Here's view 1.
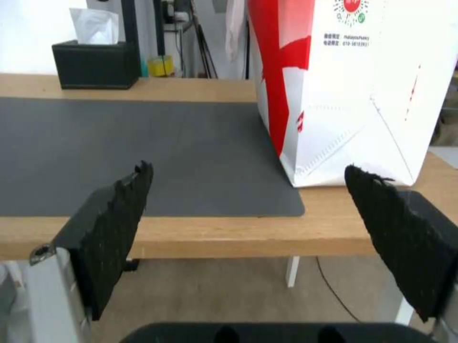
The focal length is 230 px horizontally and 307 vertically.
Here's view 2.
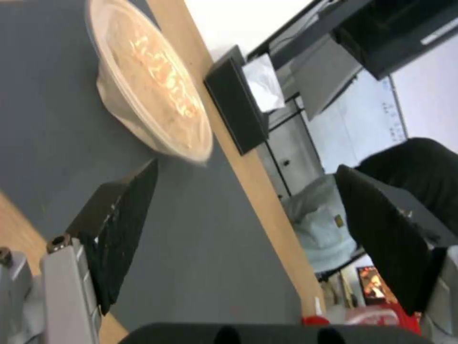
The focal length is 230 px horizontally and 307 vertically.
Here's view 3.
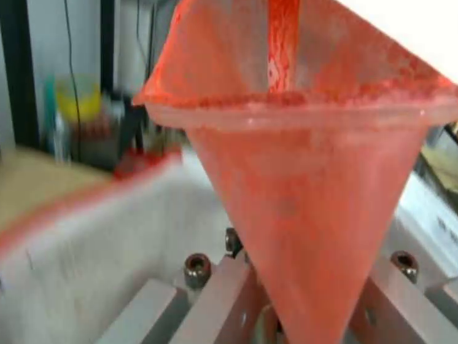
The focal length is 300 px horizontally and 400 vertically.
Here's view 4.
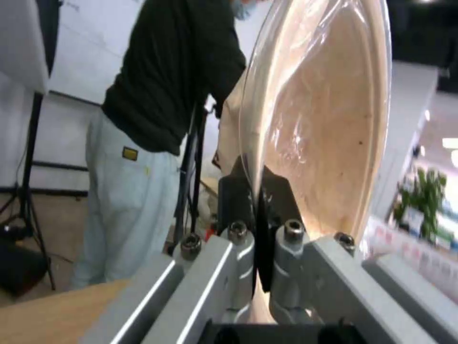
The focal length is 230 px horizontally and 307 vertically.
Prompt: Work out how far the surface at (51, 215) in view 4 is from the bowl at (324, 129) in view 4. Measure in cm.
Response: Best guess: 249.6 cm.

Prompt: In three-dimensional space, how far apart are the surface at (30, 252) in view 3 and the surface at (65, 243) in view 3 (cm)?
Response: Straight line: 2.1 cm.

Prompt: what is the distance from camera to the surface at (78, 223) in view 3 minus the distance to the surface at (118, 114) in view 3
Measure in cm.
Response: -85.4 cm.

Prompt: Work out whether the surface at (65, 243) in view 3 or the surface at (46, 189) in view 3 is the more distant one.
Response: The more distant is the surface at (46, 189) in view 3.

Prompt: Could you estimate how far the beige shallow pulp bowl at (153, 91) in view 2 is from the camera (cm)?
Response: Maybe 34.6 cm.

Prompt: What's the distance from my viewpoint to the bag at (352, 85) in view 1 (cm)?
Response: Maybe 28.6 cm.

